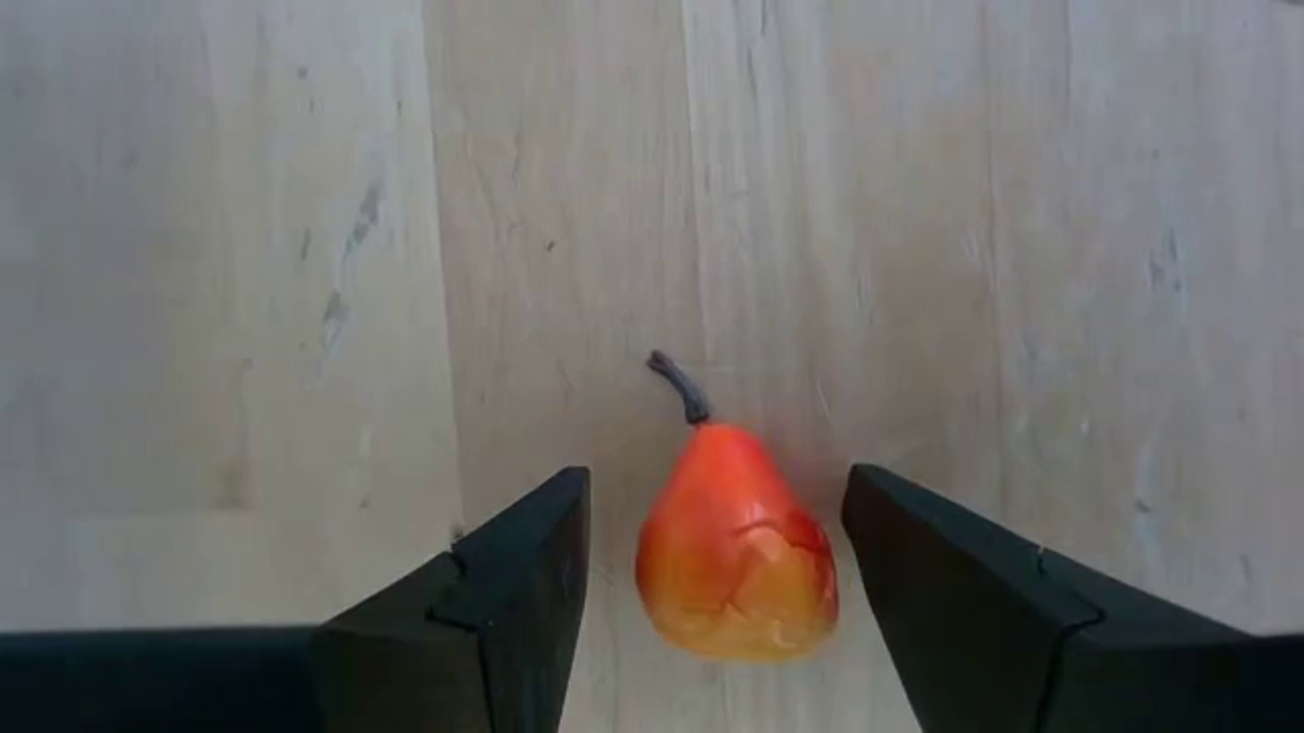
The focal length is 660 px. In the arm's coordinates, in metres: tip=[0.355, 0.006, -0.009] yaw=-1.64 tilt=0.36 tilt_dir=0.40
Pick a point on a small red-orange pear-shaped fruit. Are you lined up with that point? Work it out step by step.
Small red-orange pear-shaped fruit: at (736, 573)
Where the gripper would land: (718, 488)
Gap right in the picture: about 0.004 m
Gap up in the picture: about -0.007 m
Picture right, in the arm's axes = (cos(yaw), sin(yaw)) = (cos(-1.64), sin(-1.64)) = (-0.069, -0.998)
Picture up, in the arm's axes = (-sin(yaw), cos(yaw)) = (0.998, -0.069)
Move = gap right * picture right + gap up * picture up = 0.004 * (-0.069, -0.998) + (-0.007) * (0.998, -0.069) = (-0.007, -0.004) m
New position = tip + move = (0.355, 0.006) + (-0.007, -0.004) = (0.348, 0.002) m
Distance to move = sqrt((-0.007)^2 + (-0.004)^2) = 0.008 m
Lined up (within 0.02 m)? 0.008 < 0.02, so yes
